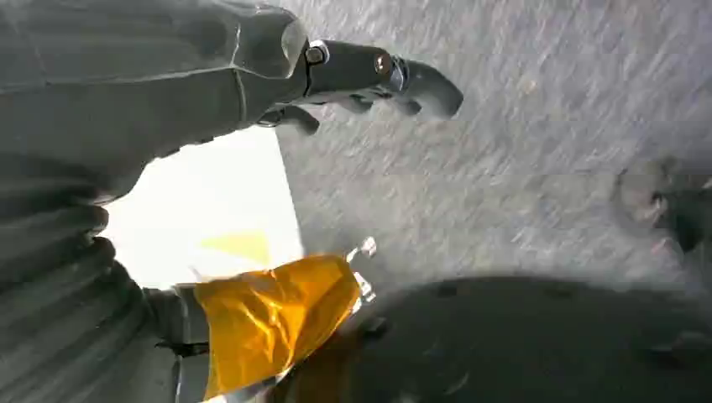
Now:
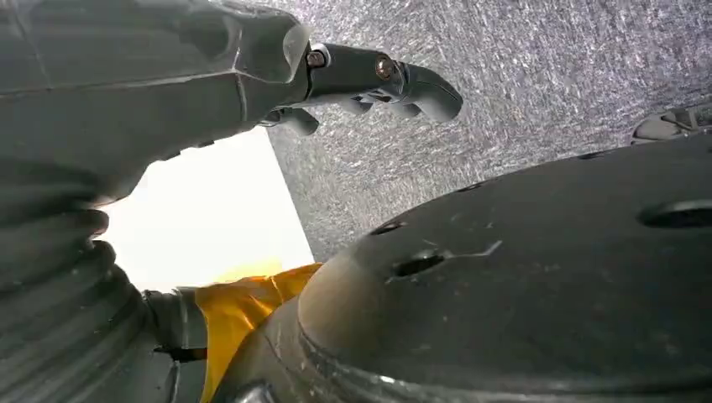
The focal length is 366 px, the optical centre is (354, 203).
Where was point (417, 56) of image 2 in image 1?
[427, 56]
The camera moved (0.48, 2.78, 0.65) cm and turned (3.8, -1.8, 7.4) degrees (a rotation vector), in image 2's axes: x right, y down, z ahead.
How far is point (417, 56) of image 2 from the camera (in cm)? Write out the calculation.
Match in image 1: (427, 56)
Lens distortion: small
Without the rotation = (427, 56) rotated by (-3.8, 1.8, -7.4) degrees = (419, 74)
Parallax in y = 74 - 56 = 18 px
Pixels from centre = 74 - 203 = -129 px
Depth = (focal length × move down - pixels from centre × move ahead) / parallax = (366 × 2.78 - (-129) × 0.65) / 18 = (1017.48 - (-83.85)) / 18 = 1101.33 / 18 = 61.2 cm
